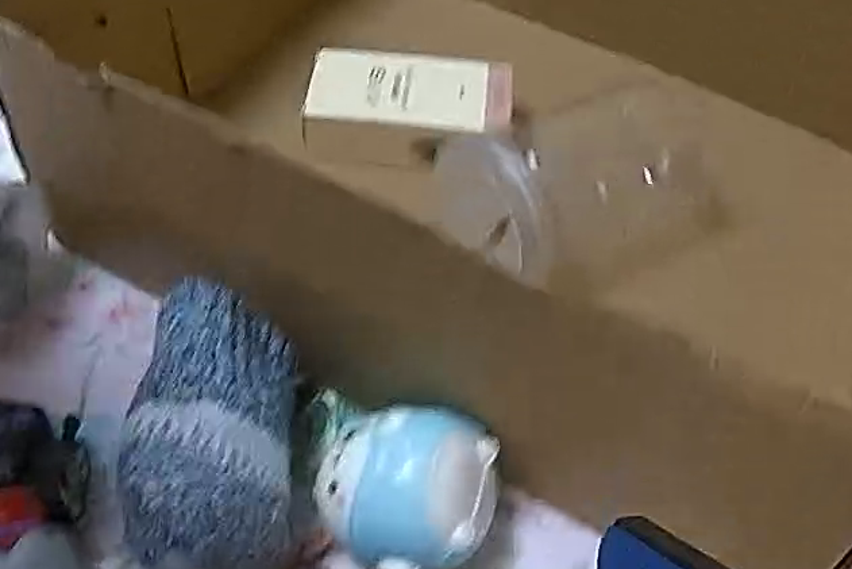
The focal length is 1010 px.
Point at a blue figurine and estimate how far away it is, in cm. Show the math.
Position in the image: (407, 473)
Endpoints: (310, 478), (496, 509)
Size in pixels = √((496 - 310)² + (509 - 478)²) = 189 px
Real size ≈ 5.1 cm
Distance = focal length · real size / size in pixels = 1010 · 5.1 / 189 = 27.3 cm
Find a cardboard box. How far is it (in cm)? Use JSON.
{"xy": [706, 360], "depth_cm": 19.6}
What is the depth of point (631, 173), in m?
0.369
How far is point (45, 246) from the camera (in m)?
0.355
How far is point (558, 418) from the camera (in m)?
0.244
